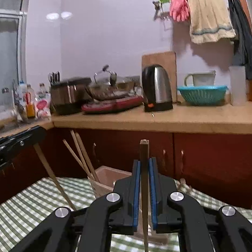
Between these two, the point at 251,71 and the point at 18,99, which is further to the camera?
the point at 18,99

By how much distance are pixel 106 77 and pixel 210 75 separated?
1.888ft

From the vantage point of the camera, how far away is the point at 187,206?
69mm

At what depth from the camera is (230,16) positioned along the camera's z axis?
70.1 centimetres

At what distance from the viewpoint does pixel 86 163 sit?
367mm

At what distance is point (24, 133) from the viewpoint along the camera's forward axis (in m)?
0.176

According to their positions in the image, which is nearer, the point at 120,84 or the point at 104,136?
the point at 104,136

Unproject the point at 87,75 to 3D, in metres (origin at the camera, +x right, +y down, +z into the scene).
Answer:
(-0.355, -0.458, 1.451)

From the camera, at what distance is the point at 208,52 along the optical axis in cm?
91.6

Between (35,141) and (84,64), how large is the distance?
1.415 metres

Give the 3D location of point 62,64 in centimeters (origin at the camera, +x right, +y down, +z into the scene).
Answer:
(-69.2, -64.8, 160.2)

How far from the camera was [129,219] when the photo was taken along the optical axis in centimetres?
6.9

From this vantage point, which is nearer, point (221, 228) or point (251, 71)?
point (221, 228)

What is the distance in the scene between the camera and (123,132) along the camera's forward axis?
0.715m

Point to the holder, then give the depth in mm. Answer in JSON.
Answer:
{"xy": [107, 178], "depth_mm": 394}

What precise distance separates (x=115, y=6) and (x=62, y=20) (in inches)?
28.68

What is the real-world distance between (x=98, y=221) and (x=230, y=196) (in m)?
0.689

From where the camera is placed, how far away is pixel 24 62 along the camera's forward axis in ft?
4.157
